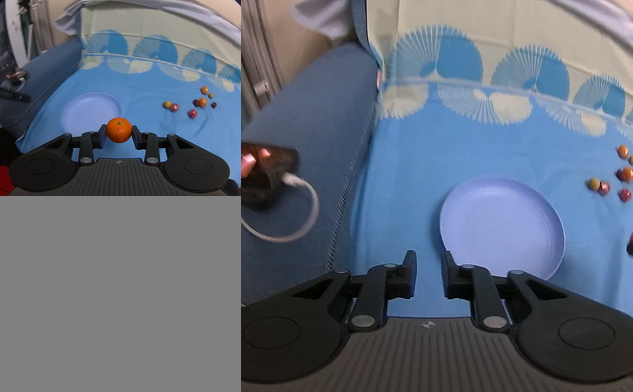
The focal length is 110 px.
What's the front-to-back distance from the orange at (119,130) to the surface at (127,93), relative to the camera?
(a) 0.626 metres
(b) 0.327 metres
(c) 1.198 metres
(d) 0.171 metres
(b) 0.327 metres
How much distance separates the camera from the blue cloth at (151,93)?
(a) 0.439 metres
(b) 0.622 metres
(a) 0.439 metres
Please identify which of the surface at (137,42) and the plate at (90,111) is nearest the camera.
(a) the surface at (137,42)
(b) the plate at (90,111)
(b) the plate at (90,111)
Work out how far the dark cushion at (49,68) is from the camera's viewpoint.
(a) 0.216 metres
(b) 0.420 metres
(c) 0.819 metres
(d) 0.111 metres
(b) 0.420 metres
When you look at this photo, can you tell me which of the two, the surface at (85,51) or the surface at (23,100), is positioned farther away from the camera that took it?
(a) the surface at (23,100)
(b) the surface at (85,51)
(b) the surface at (85,51)
